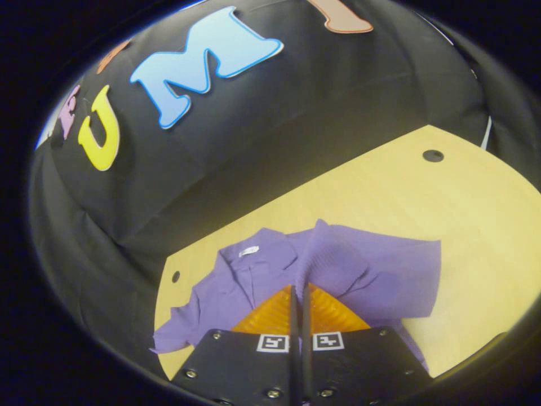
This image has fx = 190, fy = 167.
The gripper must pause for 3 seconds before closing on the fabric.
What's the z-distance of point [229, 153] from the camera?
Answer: 0.451m
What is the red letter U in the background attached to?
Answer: The letter U is yellow rather than red, and it is on a black backdrop.
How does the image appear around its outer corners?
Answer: Dark, with a rounded black vignette.
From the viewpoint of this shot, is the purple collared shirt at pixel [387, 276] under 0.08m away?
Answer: no
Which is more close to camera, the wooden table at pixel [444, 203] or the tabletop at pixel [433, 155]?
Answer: the wooden table
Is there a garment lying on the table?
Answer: Yes, there is.
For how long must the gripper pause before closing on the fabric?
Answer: 3 seconds.
